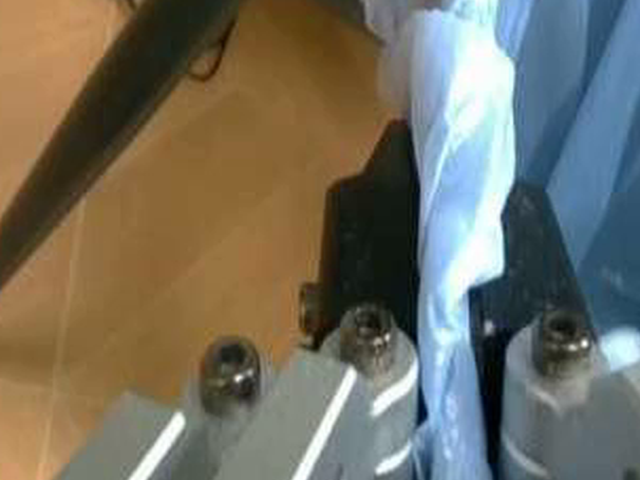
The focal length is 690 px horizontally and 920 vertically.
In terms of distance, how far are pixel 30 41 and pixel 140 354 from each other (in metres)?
0.330

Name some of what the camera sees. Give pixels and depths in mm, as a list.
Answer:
- black table leg (184, 1): 418 mm

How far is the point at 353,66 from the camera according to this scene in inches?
48.56

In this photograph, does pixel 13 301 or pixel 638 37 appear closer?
pixel 638 37

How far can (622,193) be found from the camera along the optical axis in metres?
0.217

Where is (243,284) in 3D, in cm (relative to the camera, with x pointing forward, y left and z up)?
(98.0, 10.3, -4.5)

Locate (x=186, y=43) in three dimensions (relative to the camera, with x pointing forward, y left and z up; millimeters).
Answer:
(439, 84, 95)

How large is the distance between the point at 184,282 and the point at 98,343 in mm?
131

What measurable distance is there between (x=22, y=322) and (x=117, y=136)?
375mm

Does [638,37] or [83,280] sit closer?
[638,37]

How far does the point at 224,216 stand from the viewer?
988mm

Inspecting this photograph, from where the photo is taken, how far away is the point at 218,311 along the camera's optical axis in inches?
37.22

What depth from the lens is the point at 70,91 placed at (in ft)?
2.955

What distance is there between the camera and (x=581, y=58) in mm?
189

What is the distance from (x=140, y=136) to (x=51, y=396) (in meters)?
0.284

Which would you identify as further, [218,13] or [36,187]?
[36,187]

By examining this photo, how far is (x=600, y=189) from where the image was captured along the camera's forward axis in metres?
0.212

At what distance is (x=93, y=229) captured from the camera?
87.1 centimetres
